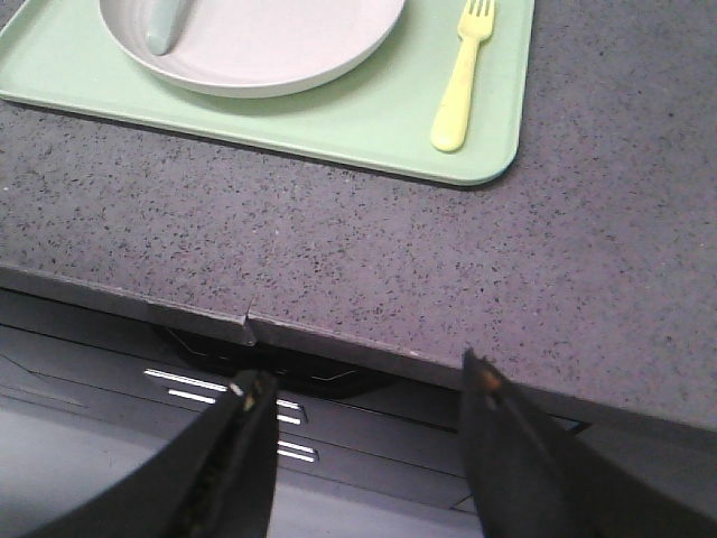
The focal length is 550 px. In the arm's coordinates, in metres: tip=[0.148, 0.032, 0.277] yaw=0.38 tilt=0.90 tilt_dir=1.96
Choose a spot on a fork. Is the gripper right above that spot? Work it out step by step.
Fork: at (449, 128)
Where the gripper would land: (374, 509)
Offset right in the image ≈ 0.057 m
Offset up in the image ≈ 0.229 m
Image right, in the arm's axes = (cos(yaw), sin(yaw)) = (cos(0.38), sin(0.38)) = (0.929, 0.371)
Image up, in the arm's axes = (-sin(yaw), cos(yaw)) = (-0.371, 0.929)
Move = offset right × image right + offset up × image up = 0.057 × (0.929, 0.371) + 0.229 × (-0.371, 0.929) = (-0.032, 0.234) m
New position = tip + move = (0.148, 0.032) + (-0.032, 0.234) = (0.116, 0.266) m
Distance to move = √((-0.032)² + 0.234²) = 0.236 m
Lined up (within 0.02 m)? 0.236 ≥ 0.02, so no
